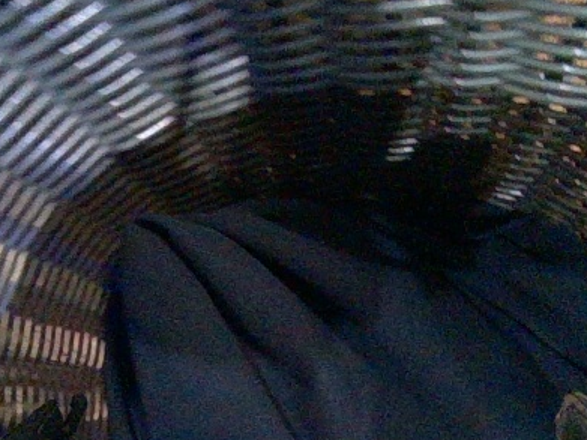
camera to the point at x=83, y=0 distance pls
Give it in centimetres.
Looks like 17.1 centimetres.
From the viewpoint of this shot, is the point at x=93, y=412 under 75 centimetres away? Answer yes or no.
Yes.
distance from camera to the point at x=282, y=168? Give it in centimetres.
28.8 centimetres from the camera.
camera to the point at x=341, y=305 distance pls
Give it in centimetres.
About 27.4 centimetres from the camera.
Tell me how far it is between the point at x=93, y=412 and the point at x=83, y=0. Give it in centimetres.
It comes to 21.8 centimetres.
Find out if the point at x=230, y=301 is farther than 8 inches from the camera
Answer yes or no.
Yes.
